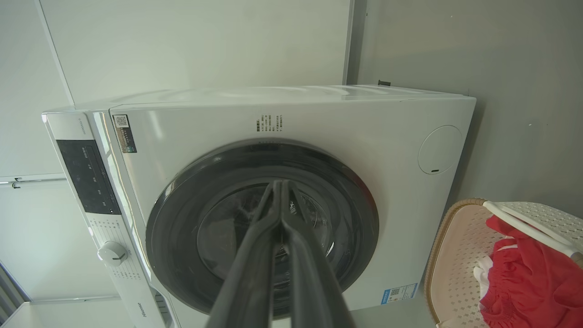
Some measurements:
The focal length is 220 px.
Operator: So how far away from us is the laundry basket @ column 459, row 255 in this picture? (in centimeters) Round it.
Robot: 43 centimeters
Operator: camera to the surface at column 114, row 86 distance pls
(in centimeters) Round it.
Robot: 90 centimeters
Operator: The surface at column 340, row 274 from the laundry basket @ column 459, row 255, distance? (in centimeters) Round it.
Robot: 26 centimeters
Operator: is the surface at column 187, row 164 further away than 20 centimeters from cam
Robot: yep
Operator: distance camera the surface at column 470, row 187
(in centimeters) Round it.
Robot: 51 centimeters
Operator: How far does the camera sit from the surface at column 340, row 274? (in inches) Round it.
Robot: 22 inches
